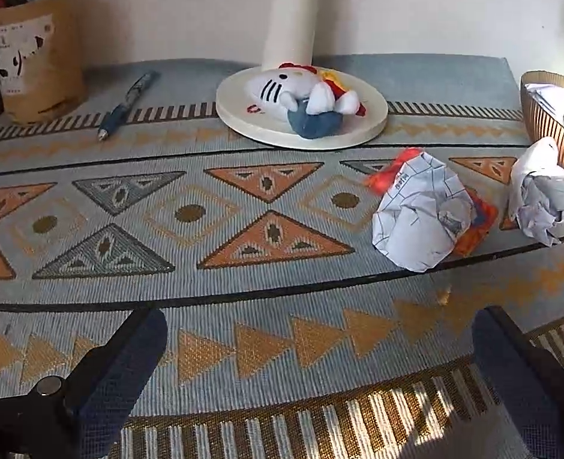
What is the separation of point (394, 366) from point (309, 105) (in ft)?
0.545

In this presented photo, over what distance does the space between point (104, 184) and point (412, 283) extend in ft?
0.693

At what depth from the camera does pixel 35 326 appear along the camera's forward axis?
0.155 meters

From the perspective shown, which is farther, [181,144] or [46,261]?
[181,144]

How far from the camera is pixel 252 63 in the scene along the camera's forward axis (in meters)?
0.391

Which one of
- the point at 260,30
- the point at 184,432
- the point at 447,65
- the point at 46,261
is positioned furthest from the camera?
the point at 447,65

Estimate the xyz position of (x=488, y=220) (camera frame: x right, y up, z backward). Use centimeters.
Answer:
(13.4, 0.4, -21.3)

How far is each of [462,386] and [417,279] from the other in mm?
67

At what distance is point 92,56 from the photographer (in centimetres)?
34.8

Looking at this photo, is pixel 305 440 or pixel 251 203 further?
pixel 251 203

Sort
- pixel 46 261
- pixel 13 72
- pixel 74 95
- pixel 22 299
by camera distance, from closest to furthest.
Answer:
pixel 22 299, pixel 46 261, pixel 13 72, pixel 74 95

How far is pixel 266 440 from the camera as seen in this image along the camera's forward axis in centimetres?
13.1

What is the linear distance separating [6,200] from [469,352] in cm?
31.5

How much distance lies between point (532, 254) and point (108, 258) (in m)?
0.270

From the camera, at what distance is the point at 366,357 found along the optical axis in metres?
0.161

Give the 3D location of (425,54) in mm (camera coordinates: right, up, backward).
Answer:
(182, 224, -411)

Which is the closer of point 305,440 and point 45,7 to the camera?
point 305,440

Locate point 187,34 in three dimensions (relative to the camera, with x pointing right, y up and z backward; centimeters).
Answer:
(-10.9, 21.1, -35.7)

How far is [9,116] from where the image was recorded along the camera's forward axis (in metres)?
0.287

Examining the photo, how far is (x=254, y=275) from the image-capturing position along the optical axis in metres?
0.193

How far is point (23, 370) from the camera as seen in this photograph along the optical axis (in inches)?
5.39

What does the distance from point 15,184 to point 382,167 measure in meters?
0.289

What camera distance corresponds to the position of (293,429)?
135 millimetres
